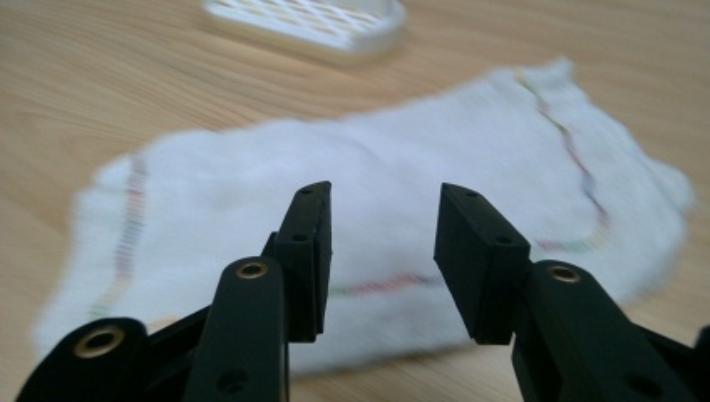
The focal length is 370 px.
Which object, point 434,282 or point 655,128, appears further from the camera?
point 655,128

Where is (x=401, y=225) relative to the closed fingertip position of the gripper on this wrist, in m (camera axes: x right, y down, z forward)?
(0.014, 0.005, 0.065)

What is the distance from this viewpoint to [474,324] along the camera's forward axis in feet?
0.257

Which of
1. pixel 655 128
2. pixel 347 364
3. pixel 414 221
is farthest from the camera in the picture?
pixel 655 128

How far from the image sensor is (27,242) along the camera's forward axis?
175 mm

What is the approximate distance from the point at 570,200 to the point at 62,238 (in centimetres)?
25.5

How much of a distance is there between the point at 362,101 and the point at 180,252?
0.450ft

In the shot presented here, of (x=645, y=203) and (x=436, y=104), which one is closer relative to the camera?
(x=645, y=203)

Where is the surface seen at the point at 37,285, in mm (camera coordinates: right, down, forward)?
(-141, 38, 161)

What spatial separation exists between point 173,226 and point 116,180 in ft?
0.168

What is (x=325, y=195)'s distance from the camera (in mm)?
97

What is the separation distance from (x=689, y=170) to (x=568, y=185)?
0.071m

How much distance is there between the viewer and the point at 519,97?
23.2 cm

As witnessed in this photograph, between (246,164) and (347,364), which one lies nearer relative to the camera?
(347,364)

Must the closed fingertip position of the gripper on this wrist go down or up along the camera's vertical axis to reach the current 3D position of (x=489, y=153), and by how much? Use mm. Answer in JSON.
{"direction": "up", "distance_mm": 33}

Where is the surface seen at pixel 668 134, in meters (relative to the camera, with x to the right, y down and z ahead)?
(0.186, -0.039, 0.214)

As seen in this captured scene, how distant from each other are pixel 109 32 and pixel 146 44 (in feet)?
0.133

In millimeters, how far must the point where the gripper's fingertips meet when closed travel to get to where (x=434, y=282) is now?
63

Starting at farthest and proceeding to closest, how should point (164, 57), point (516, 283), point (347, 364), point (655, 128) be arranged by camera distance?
point (164, 57) → point (655, 128) → point (347, 364) → point (516, 283)

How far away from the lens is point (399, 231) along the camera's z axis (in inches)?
6.91

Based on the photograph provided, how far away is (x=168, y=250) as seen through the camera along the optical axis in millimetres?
172

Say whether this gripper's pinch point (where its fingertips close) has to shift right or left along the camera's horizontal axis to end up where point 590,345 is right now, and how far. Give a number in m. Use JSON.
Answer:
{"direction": "right", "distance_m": 0.025}

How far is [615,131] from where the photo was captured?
215 mm

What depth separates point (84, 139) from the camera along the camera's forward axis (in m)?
0.218

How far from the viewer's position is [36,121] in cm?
22.8

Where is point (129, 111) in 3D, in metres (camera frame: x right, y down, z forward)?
(-0.144, -0.057, 0.232)

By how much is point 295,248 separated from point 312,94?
0.598 feet
